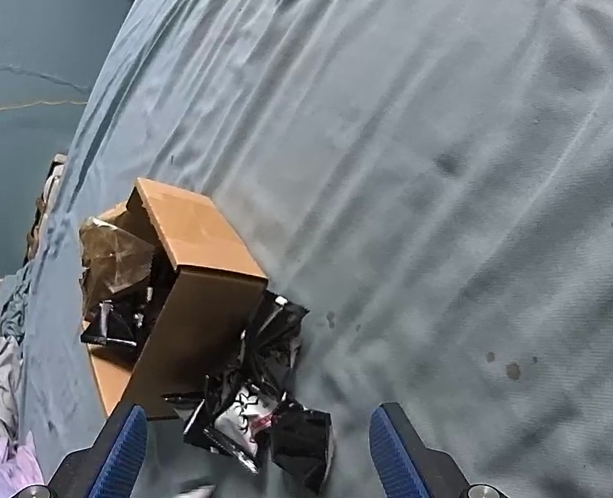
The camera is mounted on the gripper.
### From the viewpoint of this shot, is the bed at (507, 99) under 20 inches away?
yes

### Check which of point (465, 419) and point (105, 248) is farther from the camera.
point (105, 248)

### How far off is point (105, 248) from the bed at (507, 99)?
14.1 inches

